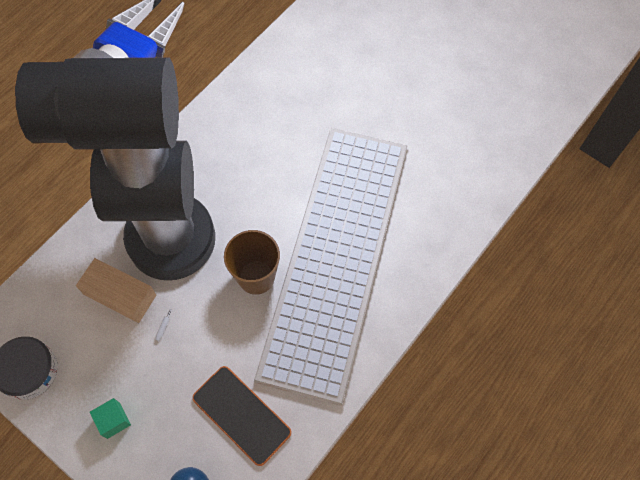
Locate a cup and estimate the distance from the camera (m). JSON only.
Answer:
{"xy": [252, 260], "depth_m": 1.118}

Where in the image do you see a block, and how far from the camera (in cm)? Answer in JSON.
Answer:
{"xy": [116, 290], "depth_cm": 106.2}

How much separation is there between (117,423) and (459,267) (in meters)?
0.546

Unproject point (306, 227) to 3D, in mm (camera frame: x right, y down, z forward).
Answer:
(-21, -19, 1129)

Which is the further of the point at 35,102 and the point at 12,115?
the point at 12,115

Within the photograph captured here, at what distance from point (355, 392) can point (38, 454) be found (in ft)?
3.535

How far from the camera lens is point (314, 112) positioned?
1.230 m

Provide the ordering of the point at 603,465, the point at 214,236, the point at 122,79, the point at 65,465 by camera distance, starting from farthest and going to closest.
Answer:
1. the point at 603,465
2. the point at 214,236
3. the point at 65,465
4. the point at 122,79

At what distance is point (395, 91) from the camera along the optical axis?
4.094 ft

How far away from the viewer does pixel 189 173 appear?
96.9 centimetres

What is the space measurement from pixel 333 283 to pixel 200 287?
202 mm

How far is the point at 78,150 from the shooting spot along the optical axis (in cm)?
210.5

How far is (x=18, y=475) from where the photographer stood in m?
1.758

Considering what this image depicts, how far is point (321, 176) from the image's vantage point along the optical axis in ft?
3.819

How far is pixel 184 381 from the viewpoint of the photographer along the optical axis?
1053 mm

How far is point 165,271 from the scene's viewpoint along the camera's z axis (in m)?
1.081

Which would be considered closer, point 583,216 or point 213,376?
point 213,376

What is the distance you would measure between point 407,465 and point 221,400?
0.878 m

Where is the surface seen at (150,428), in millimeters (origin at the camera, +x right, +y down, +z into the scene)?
(-238, 264, 1027)
